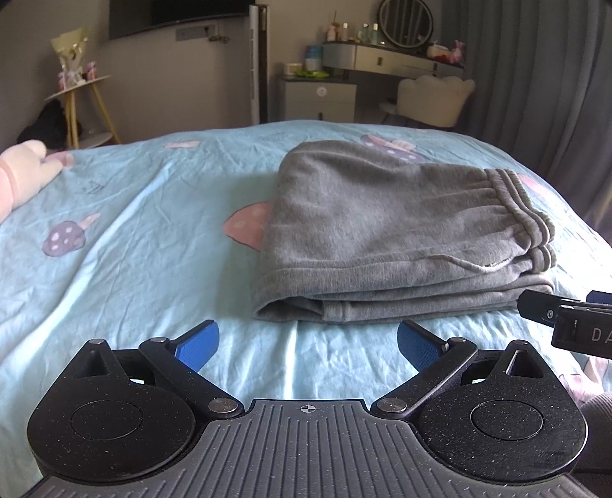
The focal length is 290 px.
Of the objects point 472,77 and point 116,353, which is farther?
point 472,77

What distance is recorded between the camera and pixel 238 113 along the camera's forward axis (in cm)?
166.5

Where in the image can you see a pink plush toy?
[18, 181]

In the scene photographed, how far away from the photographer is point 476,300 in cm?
22.7

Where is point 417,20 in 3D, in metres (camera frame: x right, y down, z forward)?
(0.752, -1.591, 1.369)

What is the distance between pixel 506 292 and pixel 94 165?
727 millimetres

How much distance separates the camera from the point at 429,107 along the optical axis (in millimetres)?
1261

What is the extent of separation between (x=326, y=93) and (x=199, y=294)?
4.660 ft

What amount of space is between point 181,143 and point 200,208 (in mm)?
278

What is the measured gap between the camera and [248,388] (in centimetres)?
18.6

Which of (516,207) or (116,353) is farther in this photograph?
(516,207)

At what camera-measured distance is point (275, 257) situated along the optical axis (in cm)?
23.7

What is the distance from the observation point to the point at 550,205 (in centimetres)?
43.7

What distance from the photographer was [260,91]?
1.42 m

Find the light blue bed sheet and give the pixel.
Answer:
(133, 249)

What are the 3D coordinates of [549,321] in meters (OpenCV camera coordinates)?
(0.138, 0.039, 0.117)

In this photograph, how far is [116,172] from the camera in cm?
45.4

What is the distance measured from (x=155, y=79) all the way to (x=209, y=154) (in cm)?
153.8

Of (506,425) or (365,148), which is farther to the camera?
(365,148)
